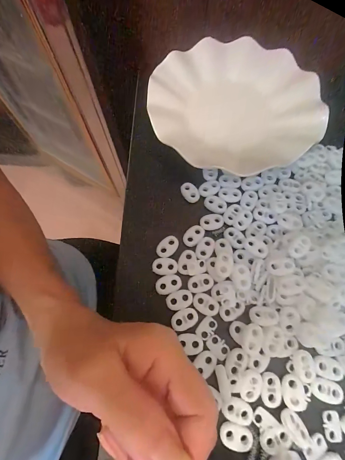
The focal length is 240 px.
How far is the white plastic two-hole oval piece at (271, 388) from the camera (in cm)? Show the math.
Opposite edges: (271, 372), (271, 408)
Actual size: about 2.7 cm
Size in pixels = 408 - 372 = 36 px
Depth = focal length * actual size / size in pixels = 240 * 2.7 / 36 = 18.0 cm
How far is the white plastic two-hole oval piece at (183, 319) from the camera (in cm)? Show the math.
Opposite edges: (171, 319), (198, 319)
Actual size: about 2.2 cm
Size in pixels = 198 - 171 = 27 px
Depth = focal length * actual size / size in pixels = 240 * 2.2 / 27 = 19.6 cm
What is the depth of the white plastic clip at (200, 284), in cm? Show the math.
Opposite edges: (187, 283), (214, 283)
Actual size: about 2.2 cm
Size in pixels = 214 - 187 = 27 px
Depth = focal length * actual size / size in pixels = 240 * 2.2 / 27 = 19.6 cm
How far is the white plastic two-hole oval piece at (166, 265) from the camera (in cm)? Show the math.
Opposite edges: (152, 266), (177, 266)
Actual size: about 2.2 cm
Size in pixels = 177 - 152 = 25 px
Depth = focal length * actual size / size in pixels = 240 * 2.2 / 25 = 21.1 cm
